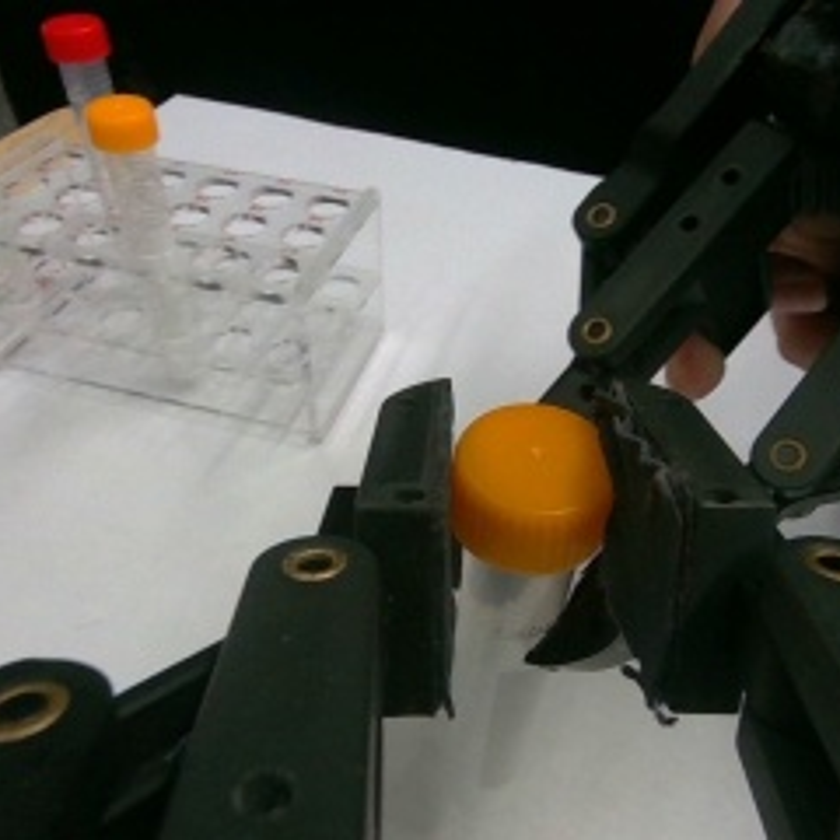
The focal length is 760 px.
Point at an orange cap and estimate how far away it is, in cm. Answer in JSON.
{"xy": [533, 484], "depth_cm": 9.1}
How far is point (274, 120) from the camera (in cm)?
52.2
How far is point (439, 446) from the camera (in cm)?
8.8
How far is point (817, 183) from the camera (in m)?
0.14
